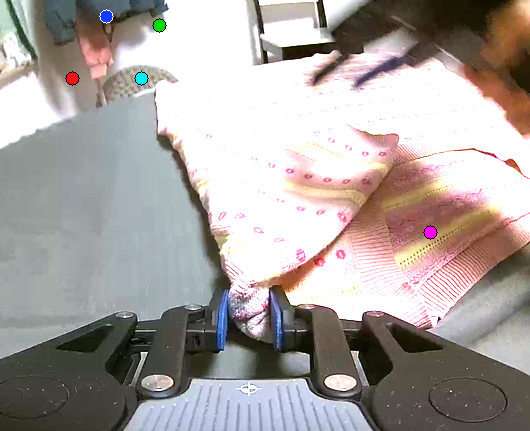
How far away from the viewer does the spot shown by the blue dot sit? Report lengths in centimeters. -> 92.3
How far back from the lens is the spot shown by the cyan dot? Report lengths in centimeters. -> 143.9
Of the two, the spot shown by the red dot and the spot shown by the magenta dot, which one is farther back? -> spot shown by the red dot
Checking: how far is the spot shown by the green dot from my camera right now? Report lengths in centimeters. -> 131.5
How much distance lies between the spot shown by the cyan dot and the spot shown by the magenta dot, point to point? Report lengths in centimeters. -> 162.5
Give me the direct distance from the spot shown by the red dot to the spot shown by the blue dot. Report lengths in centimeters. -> 50.1
